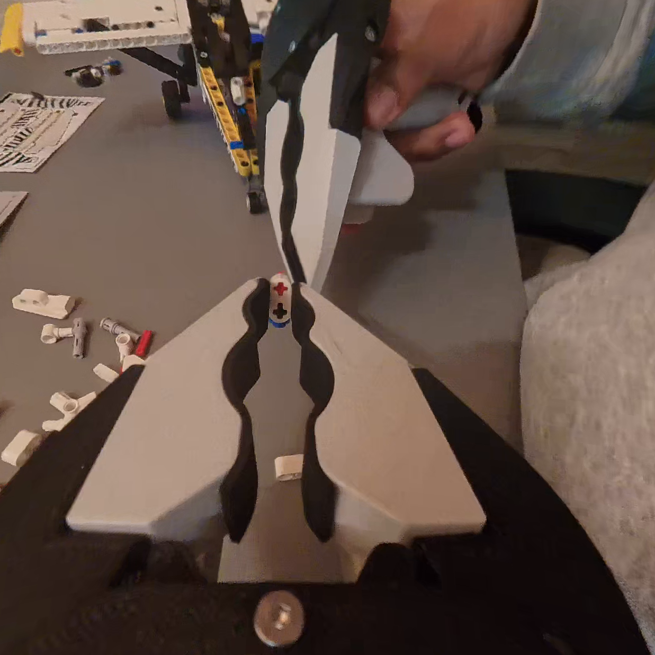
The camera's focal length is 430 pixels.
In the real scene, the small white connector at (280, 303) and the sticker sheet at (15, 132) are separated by 384 mm, point to point.
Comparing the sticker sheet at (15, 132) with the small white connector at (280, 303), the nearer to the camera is the small white connector.
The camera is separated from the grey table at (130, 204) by 300 mm.
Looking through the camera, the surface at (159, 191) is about 312 mm away.
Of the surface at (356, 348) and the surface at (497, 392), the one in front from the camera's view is the surface at (356, 348).
